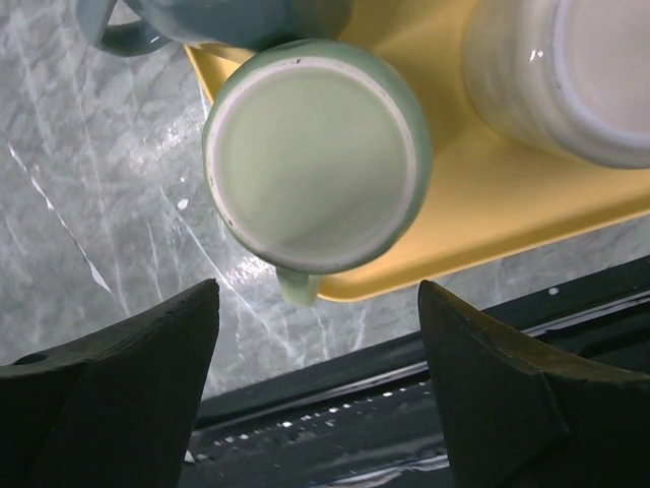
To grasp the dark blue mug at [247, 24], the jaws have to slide left.
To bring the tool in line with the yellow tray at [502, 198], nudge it right.
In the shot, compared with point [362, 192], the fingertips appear lower.
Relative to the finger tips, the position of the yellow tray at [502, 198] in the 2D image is higher.
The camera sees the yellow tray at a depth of 21.4 cm.
